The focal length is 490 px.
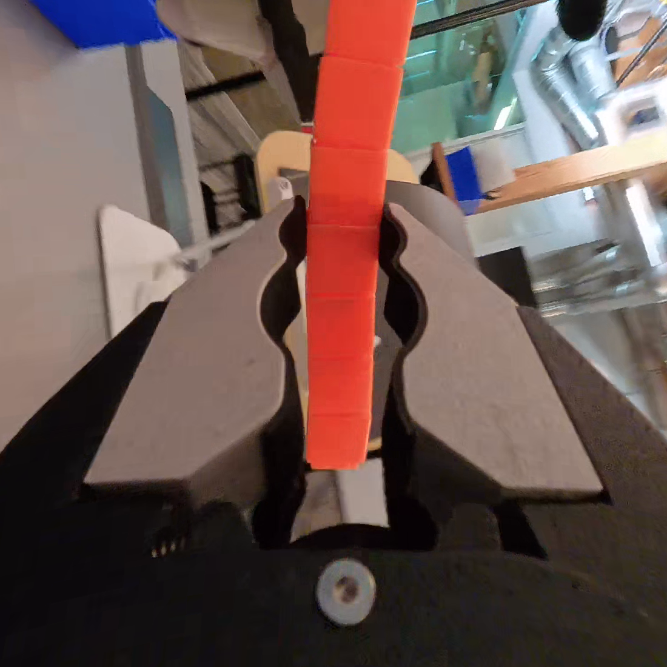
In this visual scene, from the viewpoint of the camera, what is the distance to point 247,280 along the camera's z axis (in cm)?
10.0

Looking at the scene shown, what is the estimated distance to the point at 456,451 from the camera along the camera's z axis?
71 mm

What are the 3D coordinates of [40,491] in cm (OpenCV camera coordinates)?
(-3.7, 1.9, 6.7)

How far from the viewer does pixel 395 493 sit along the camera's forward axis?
1.172ft

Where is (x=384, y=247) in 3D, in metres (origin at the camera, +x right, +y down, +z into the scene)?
(0.014, -0.023, 0.124)

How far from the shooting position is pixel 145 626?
0.052m

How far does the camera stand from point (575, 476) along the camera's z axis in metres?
0.068

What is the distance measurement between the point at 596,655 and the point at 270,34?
0.214 m

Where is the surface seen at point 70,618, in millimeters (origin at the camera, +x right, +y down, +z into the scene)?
(-25, 27, 53)

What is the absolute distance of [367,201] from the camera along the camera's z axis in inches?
4.90

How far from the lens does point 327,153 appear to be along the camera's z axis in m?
0.118

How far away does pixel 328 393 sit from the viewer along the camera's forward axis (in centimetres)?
15.2

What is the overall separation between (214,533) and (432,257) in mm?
69

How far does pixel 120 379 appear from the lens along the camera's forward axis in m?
0.081
